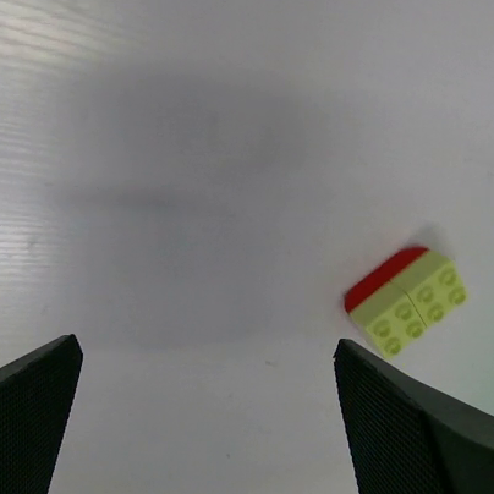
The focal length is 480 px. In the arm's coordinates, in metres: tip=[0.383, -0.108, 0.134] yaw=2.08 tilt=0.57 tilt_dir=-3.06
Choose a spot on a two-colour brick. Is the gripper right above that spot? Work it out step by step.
Two-colour brick: at (406, 302)
Spot straight below the gripper: (156, 241)
Error right in the picture ≈ 0.138 m
Error up in the picture ≈ -0.034 m
Picture right, in the arm's axes = (cos(yaw), sin(yaw)) = (cos(2.08), sin(2.08)) = (-0.487, 0.873)
Picture up, in the arm's axes = (-sin(yaw), cos(yaw)) = (-0.873, -0.487)
Move = error right * picture right + error up * picture up = 0.138 * (-0.487, 0.873) + (-0.034) * (-0.873, -0.487) = (-0.038, 0.137) m
New position = tip + move = (0.383, -0.108) + (-0.038, 0.137) = (0.345, 0.029) m
Distance to move = sqrt((-0.038)^2 + 0.137^2) = 0.142 m
Lined up (within 0.02 m)? 0.142 >= 0.02, so no
